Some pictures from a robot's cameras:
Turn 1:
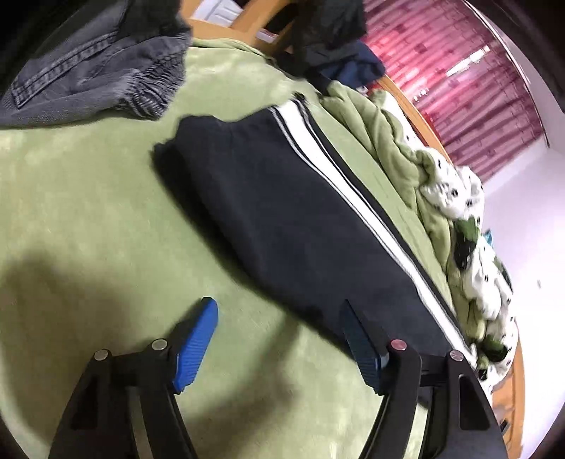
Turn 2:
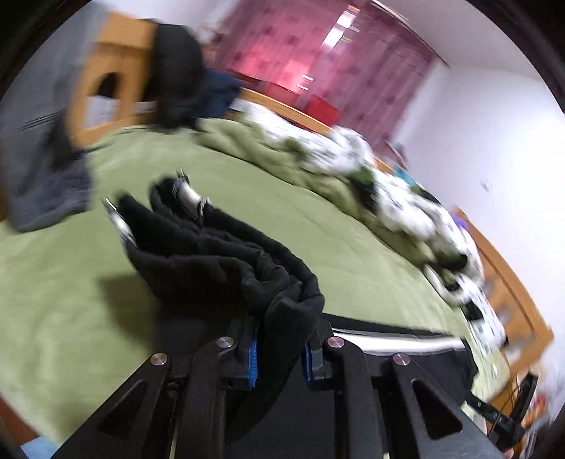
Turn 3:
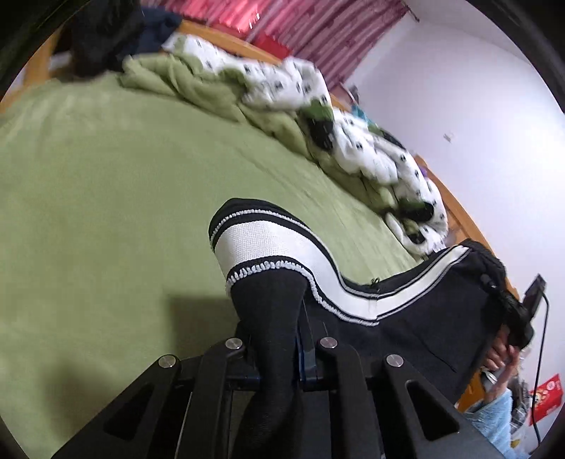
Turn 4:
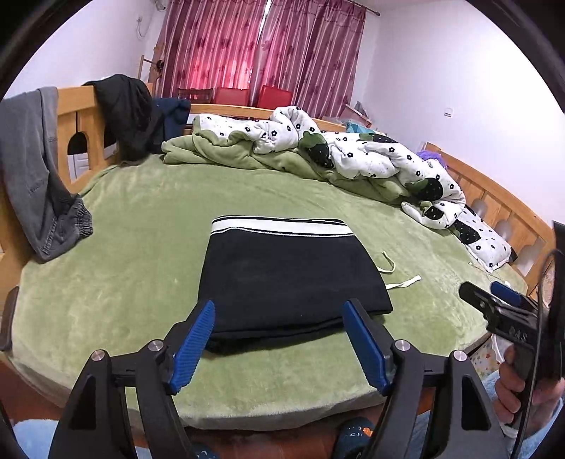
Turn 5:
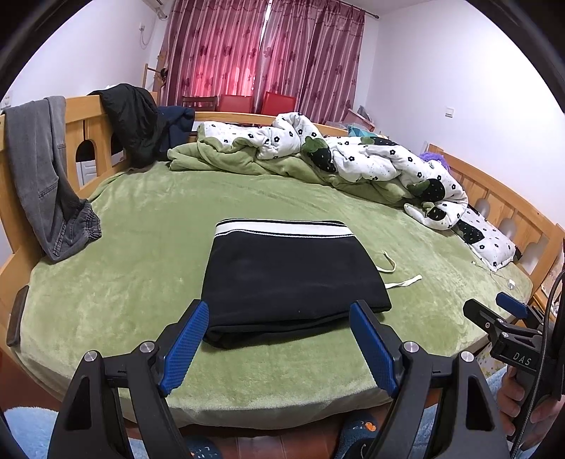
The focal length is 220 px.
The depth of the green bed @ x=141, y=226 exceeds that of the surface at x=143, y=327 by twenty-two centimetres.
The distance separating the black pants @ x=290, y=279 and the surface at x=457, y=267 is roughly sixty-five centimetres.
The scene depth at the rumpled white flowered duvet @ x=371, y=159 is eighty-four centimetres.
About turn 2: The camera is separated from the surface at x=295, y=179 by eighty-one centimetres.
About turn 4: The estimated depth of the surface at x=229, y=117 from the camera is one hundred four centimetres.
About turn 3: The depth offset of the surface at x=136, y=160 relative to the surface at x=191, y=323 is eight centimetres.
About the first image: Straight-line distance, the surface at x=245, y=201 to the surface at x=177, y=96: fifteen centimetres.
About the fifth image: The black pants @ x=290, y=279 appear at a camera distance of thirty-eight centimetres.
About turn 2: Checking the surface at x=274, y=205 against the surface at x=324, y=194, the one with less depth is the surface at x=274, y=205.
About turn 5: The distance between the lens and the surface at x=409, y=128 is one hundred sixty centimetres.
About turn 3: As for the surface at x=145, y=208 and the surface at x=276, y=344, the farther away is the surface at x=145, y=208.
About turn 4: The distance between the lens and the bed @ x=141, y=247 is forty centimetres.
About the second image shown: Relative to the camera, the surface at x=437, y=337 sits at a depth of forty-five centimetres.
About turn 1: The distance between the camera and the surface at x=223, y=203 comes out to twelve centimetres.
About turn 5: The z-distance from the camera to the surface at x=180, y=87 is one hundred eighty centimetres.
